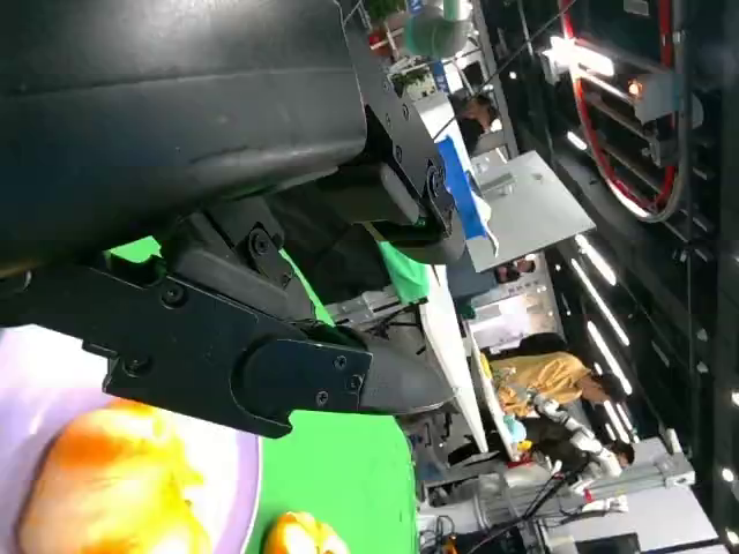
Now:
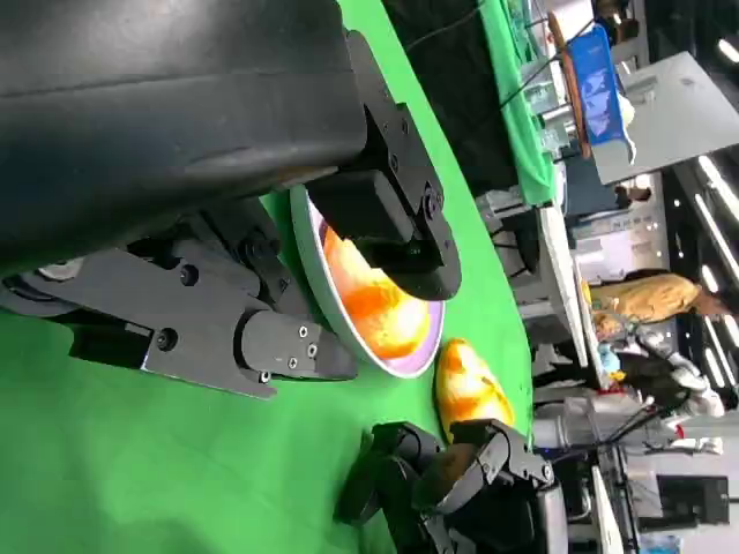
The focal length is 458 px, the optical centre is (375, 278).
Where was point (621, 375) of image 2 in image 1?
[528, 444]
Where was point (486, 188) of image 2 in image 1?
[361, 290]
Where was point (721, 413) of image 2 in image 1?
[618, 472]
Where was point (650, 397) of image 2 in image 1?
[558, 462]
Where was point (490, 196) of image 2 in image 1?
[366, 296]
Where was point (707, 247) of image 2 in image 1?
[588, 303]
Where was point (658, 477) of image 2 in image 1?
[577, 543]
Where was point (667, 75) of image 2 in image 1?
[521, 171]
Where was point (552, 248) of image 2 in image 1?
[434, 343]
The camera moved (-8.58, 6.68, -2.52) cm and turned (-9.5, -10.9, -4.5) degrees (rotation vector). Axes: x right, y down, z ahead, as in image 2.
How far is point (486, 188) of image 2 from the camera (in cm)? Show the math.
Match in image 1: (361, 290)
Lens distortion: small
Without the rotation = (361, 290) rotated by (9.5, 10.9, 4.5) degrees = (451, 215)
Parallax in x = 451 - 486 = -35 px
Pixels from centre = 451 - 375 = 76 px
Depth = (focal length * move right - pixels from centre * move ahead) / parallax = (458 * (-8.58) - 76 * (-2.52)) / (-35) = (-3929.64 - (-191.52)) / (-35) = -3738.12 / (-35) = 106.8 cm
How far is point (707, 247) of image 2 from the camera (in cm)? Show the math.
Match in image 1: (588, 303)
Lens distortion: small
Without the rotation = (588, 303) rotated by (9.5, 10.9, 4.5) degrees = (706, 248)
Parallax in x = 706 - 707 = -1 px, too small to triangulate
Depth by eye ≈ 514.5 cm
